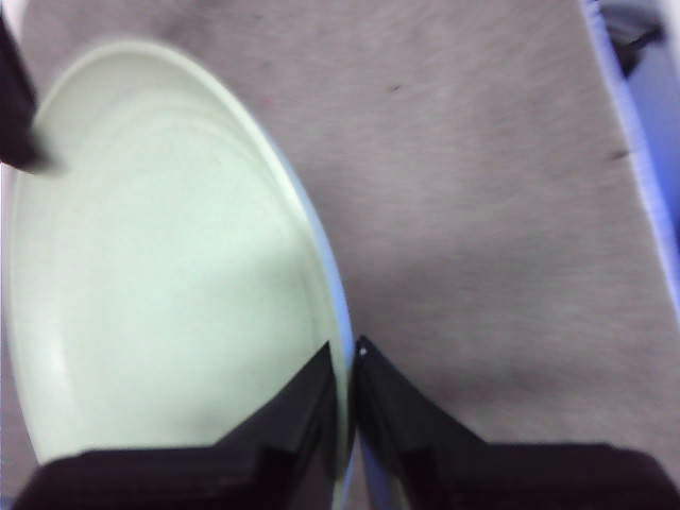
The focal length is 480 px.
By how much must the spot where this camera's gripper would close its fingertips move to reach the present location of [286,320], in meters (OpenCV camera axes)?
(-0.018, -0.008, 0.008)

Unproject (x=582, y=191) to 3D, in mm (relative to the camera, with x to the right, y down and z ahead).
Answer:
(131, -36, 271)

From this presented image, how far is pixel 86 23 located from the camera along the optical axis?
0.648 m

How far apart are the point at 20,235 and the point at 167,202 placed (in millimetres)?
88

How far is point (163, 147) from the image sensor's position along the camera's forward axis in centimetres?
16.1

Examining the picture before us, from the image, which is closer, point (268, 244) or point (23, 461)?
point (268, 244)

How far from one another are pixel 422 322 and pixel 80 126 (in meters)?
0.220

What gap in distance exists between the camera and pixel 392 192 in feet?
1.115

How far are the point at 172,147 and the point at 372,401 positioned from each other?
0.359 feet

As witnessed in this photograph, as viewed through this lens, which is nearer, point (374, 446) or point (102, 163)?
point (374, 446)

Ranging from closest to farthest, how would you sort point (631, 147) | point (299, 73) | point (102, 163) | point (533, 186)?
point (102, 163)
point (631, 147)
point (533, 186)
point (299, 73)

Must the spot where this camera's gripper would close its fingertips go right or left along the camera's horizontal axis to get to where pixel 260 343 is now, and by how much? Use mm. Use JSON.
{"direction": "left", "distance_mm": 27}

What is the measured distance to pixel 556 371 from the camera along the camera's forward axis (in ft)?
0.874

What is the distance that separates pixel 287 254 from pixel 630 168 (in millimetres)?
213

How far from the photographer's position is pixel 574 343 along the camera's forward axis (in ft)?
0.865

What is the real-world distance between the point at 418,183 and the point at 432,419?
0.845 feet

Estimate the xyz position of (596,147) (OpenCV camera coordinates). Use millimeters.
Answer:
(138, -61, 270)

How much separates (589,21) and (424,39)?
10.6 centimetres

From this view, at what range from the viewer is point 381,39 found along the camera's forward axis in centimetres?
36.2

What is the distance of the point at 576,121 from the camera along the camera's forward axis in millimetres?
278

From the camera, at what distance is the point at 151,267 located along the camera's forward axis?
17.7 centimetres

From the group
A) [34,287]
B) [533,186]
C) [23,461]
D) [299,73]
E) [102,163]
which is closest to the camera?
[102,163]

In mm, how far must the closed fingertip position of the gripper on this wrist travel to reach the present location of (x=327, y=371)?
25

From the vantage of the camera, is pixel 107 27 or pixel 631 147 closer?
pixel 631 147

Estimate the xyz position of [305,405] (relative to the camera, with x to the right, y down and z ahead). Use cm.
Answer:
(-0.8, 2.8, 9.2)

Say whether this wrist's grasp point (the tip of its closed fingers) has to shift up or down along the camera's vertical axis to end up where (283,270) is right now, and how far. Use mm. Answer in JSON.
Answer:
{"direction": "up", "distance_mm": 23}

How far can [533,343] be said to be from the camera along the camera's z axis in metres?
0.275
